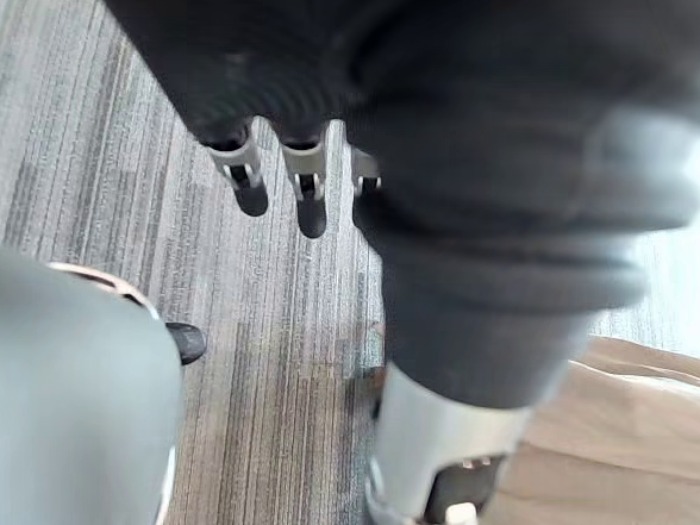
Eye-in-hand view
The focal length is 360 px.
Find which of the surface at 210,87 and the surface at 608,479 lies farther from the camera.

surface at 608,479

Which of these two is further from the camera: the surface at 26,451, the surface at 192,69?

surface at 26,451

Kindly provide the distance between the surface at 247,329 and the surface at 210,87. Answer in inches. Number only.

21.0

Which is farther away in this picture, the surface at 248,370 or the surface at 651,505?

surface at 248,370

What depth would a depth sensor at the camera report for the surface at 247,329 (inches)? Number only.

22.6

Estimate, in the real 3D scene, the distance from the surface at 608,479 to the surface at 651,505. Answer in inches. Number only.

1.3

